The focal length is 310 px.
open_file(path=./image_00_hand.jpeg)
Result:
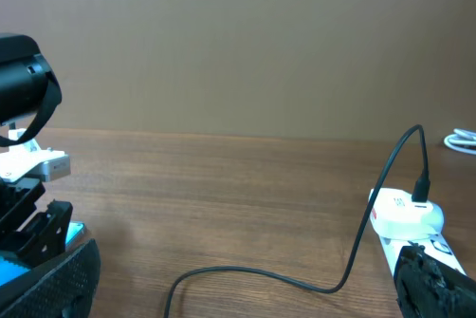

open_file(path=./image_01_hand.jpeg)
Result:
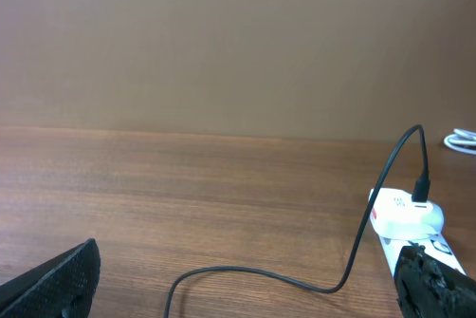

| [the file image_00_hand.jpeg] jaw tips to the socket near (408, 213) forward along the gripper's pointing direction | 7.7 in |
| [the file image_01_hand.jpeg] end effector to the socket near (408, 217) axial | 7.6 in |
